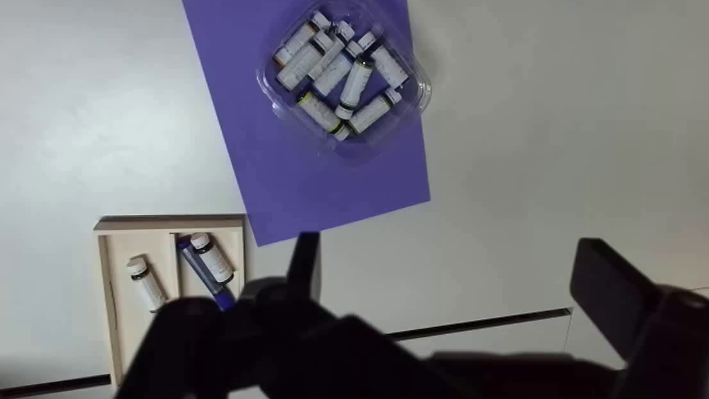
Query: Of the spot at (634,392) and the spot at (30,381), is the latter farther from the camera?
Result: yes
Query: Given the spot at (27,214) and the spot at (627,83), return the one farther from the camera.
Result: the spot at (627,83)
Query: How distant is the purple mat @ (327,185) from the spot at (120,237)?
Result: roughly 278 mm
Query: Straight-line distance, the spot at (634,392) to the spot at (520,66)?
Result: roughly 634 mm
